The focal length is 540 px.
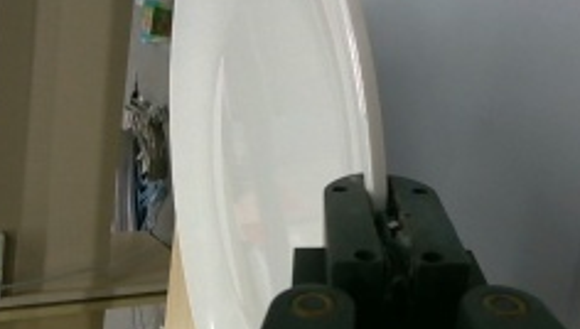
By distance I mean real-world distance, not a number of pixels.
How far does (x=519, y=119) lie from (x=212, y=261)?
157 millimetres

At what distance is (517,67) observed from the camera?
16.0 cm

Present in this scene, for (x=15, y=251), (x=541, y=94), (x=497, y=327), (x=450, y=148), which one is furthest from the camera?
(x=15, y=251)

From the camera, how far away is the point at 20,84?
1299mm

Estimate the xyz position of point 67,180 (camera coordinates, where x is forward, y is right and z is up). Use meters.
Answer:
(1.387, -0.555, -0.042)

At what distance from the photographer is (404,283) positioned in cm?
8.3

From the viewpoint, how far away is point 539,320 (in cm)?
6.6

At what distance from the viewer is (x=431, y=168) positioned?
186 millimetres

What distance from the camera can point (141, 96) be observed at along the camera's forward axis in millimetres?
2017

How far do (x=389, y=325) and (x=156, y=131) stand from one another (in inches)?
77.36

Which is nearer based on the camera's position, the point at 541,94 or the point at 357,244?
the point at 357,244

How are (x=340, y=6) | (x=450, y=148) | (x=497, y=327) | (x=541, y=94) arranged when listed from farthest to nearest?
(x=450, y=148) → (x=541, y=94) → (x=340, y=6) → (x=497, y=327)

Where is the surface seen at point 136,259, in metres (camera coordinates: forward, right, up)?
(1.670, -0.467, -0.292)

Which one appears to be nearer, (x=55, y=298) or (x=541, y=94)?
(x=541, y=94)

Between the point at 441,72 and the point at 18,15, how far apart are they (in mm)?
1316

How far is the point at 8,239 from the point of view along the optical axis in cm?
132.5

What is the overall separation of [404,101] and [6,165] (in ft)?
4.304

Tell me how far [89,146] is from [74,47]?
0.244 m

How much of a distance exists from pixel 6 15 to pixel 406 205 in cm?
137.5

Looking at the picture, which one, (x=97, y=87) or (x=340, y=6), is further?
(x=97, y=87)

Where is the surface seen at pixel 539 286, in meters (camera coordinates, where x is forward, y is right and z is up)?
(0.150, 0.074, -0.036)

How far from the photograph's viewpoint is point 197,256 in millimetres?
263

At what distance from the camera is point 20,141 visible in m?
1.315
